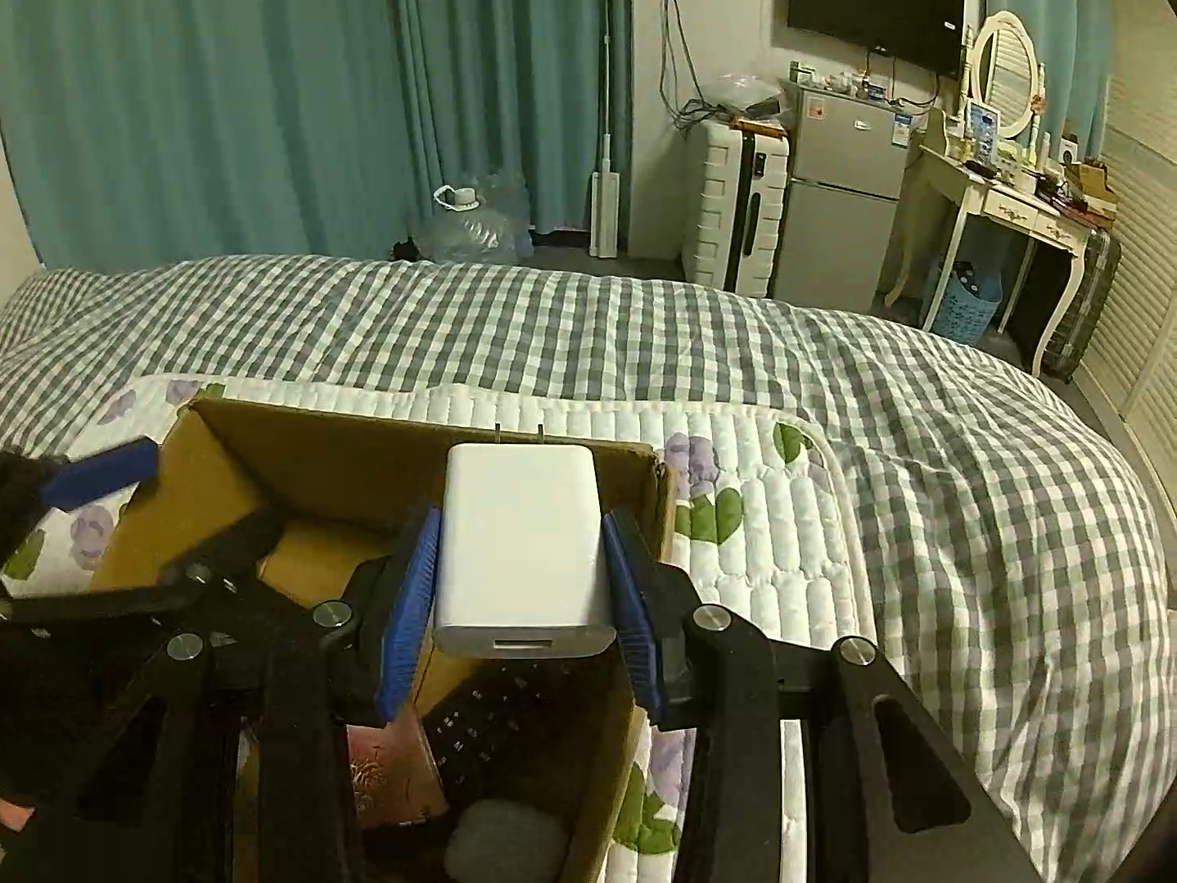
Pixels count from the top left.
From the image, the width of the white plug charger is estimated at 3.5 centimeters.
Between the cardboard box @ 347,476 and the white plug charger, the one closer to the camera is the white plug charger.
